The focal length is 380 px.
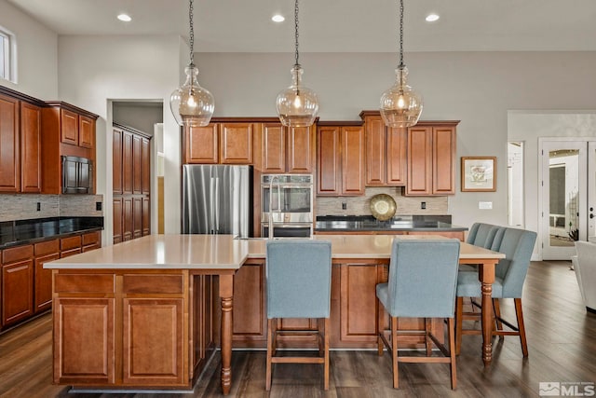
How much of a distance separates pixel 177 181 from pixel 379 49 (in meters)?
3.46

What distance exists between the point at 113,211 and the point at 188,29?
2.65 metres

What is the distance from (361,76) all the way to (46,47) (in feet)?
14.1

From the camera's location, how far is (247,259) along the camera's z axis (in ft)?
8.77

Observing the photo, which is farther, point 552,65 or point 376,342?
point 552,65

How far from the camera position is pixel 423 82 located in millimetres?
5688

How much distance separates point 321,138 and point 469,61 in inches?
103

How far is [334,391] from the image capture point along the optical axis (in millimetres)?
2457

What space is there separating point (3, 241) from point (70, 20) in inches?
112

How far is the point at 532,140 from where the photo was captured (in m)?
6.81

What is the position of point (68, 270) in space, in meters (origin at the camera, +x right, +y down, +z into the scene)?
(-1.40, 0.44, 2.30)

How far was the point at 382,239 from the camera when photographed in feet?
11.5

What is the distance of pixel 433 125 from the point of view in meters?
5.21

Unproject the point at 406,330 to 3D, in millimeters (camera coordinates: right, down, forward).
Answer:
(870, 1053, 3031)

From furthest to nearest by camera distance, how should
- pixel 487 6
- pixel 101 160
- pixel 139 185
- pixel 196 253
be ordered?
pixel 139 185
pixel 101 160
pixel 487 6
pixel 196 253

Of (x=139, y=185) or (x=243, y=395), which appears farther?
(x=139, y=185)

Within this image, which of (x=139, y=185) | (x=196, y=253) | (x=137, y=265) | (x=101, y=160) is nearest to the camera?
(x=137, y=265)

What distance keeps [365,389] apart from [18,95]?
439 cm

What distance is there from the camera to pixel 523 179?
6891 mm

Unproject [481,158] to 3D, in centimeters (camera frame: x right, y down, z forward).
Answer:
(275, -60, 566)

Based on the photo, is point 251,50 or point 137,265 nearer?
point 137,265

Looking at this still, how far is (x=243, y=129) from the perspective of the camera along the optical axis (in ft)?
16.6

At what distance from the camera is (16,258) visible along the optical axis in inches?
138
